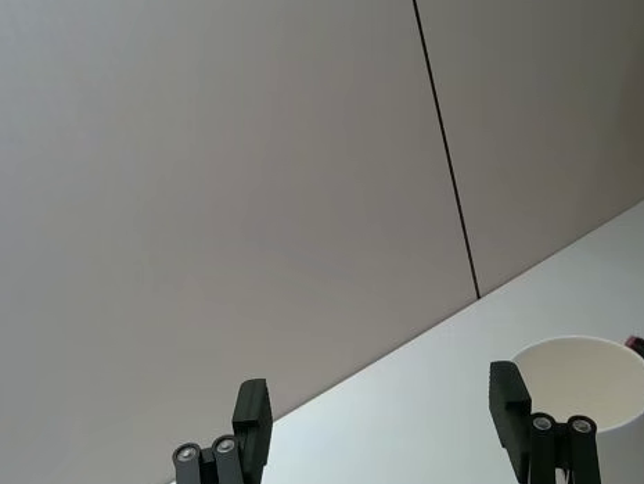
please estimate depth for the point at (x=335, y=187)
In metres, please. Maybe 0.520 metres.
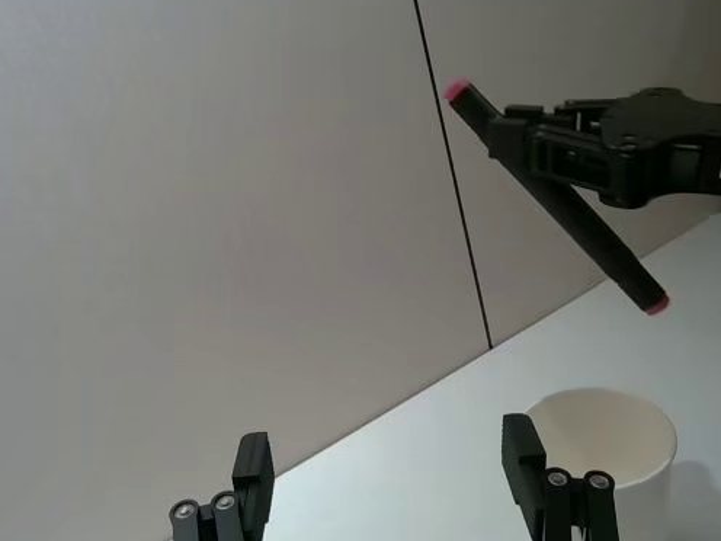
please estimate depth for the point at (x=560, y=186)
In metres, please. Maybe 0.266 metres.
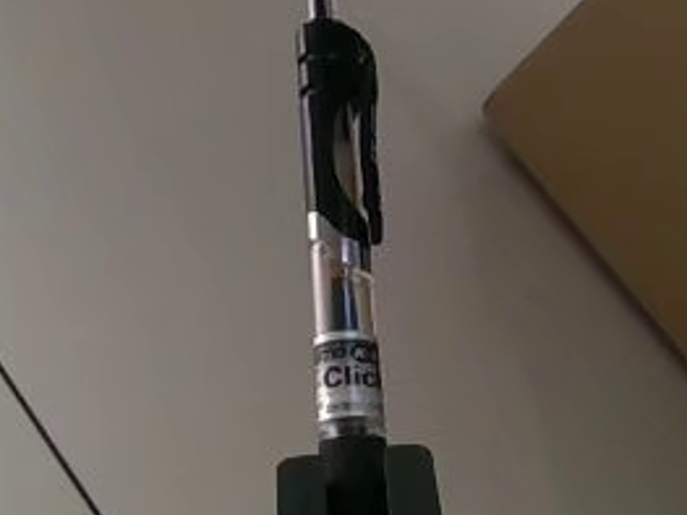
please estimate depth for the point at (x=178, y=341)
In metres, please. Maybe 0.684 metres.
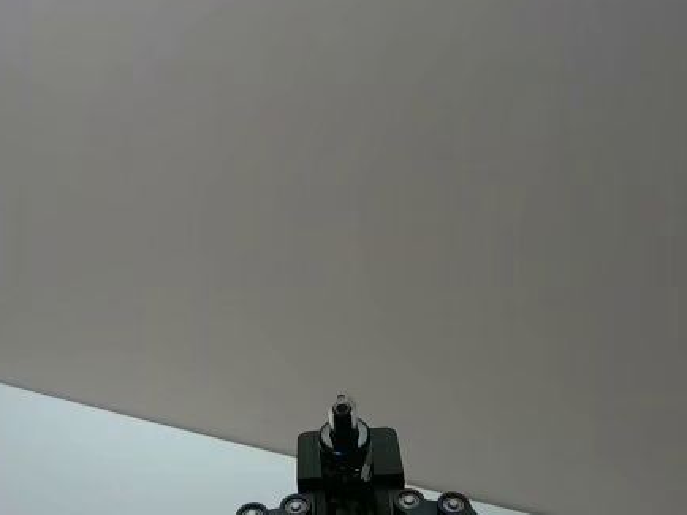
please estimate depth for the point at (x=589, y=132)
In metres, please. Maybe 0.383 metres.
